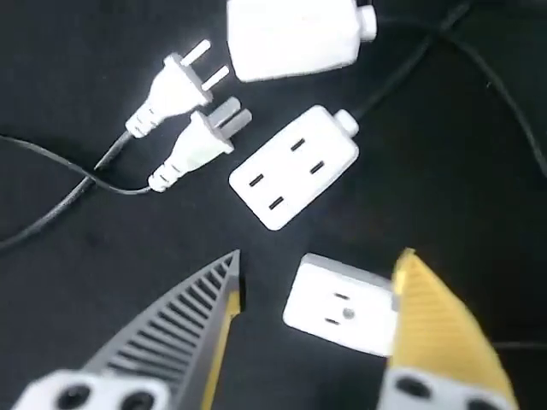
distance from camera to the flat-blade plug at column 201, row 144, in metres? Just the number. 0.161
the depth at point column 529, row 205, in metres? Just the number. 0.168
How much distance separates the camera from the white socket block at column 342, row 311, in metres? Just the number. 0.162
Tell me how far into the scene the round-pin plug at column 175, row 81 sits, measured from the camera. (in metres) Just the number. 0.162
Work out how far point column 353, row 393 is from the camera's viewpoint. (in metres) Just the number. 0.189
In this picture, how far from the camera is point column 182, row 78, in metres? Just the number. 0.161
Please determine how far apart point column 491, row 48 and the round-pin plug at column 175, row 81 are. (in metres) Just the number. 0.132
